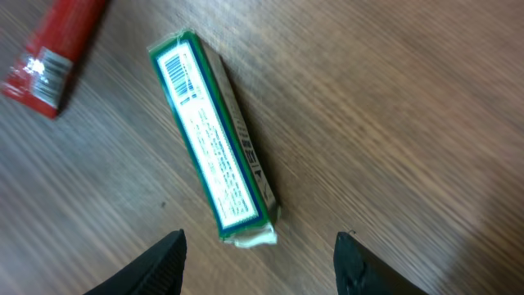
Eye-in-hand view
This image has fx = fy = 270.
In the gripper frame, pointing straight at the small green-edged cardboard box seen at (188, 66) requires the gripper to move up.
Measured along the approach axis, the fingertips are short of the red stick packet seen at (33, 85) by 9.4 centimetres.
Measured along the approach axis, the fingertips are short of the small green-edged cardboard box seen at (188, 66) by 5.0 centimetres.
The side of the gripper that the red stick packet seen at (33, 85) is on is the left.
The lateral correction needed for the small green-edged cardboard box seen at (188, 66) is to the left.
